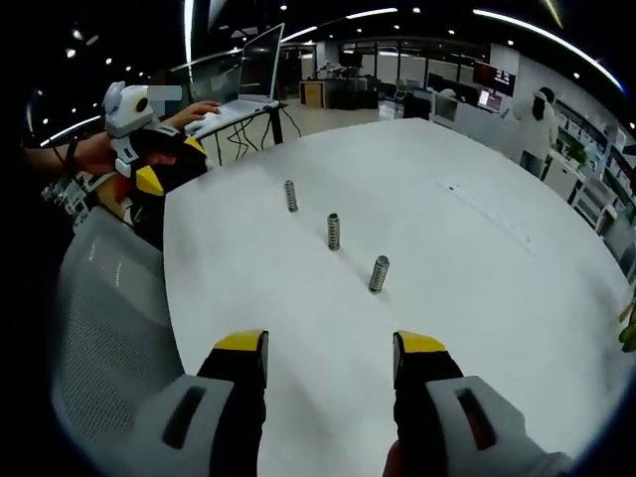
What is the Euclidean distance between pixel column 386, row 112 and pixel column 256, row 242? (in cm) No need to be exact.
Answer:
508 cm
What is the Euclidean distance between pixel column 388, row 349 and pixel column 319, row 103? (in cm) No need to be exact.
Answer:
527 cm
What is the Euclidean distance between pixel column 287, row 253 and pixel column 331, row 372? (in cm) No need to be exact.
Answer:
17 cm
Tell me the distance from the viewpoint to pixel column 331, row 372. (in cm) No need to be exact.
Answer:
19 cm
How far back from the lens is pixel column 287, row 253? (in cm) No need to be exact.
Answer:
30 cm
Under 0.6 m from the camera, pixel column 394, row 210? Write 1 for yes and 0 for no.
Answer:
1
